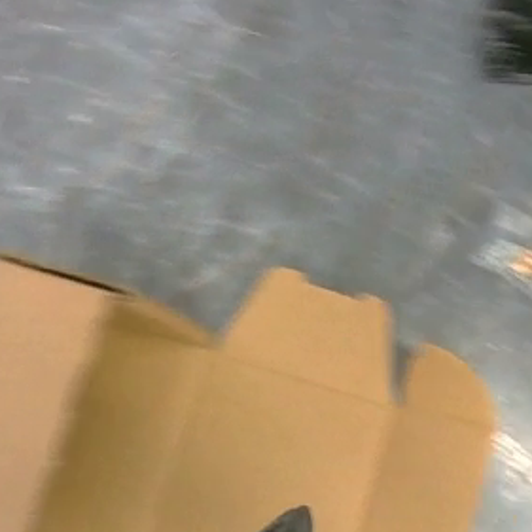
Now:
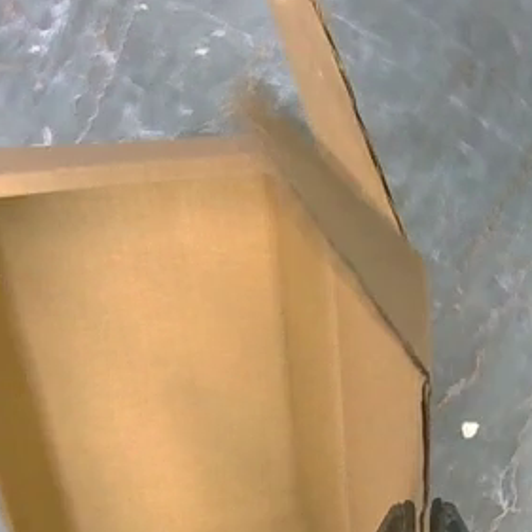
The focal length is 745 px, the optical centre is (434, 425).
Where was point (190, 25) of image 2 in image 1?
[71, 95]
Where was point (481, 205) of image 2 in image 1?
[349, 243]
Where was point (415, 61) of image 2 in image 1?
[283, 129]
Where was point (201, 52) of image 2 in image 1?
[83, 118]
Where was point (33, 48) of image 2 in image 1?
out of view
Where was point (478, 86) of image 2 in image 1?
[337, 149]
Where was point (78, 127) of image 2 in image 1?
out of view
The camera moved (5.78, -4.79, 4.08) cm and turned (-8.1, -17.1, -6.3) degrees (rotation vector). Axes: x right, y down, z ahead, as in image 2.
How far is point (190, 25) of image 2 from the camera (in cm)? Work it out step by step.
In image 1: (71, 95)
Lens distortion: too large to triangulate
Depth by eye ≈ 30.8 cm
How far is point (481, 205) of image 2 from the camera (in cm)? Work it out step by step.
In image 1: (349, 243)
Lens distortion: small
Without the rotation = (349, 243) rotated by (8.1, 17.1, 6.3) degrees = (603, 126)
Disparity in x = 603 - 481 = 122 px
Pixels from centre = 603 - 434 = 169 px
Depth = (focal length · move right - pixels from centre · move ahead) / disparity = (745 · 5.78 - 169 · 4.08) / 122 = (4306.1 - 689.52) / 122 = 3616.58 / 122 = 29.6 cm
